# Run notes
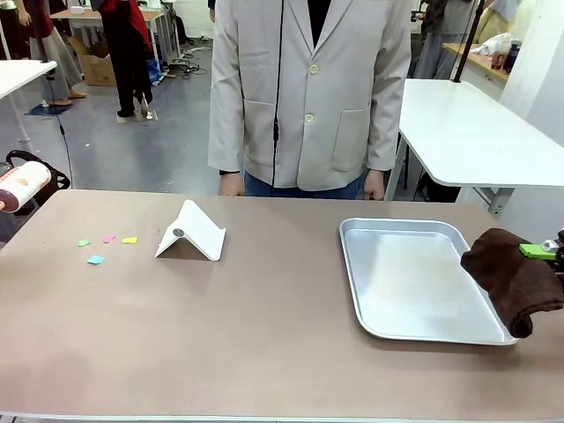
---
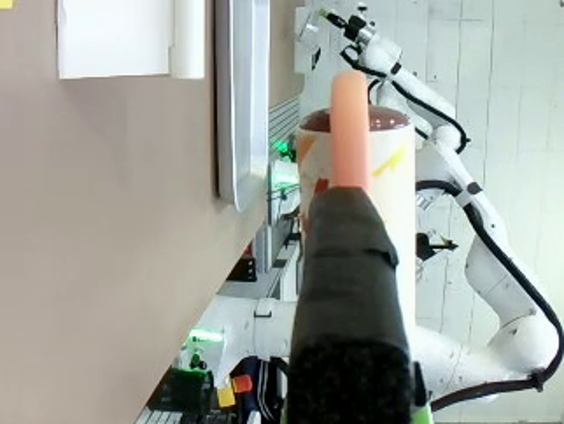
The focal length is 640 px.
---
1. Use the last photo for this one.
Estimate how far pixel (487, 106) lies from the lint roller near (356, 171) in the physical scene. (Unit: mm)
3875 mm
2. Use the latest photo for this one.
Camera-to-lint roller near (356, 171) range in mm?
171 mm
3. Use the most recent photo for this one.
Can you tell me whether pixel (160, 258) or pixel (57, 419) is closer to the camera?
pixel (57, 419)
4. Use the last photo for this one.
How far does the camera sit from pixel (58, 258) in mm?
440 mm
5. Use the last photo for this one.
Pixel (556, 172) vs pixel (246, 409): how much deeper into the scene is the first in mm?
2326 mm
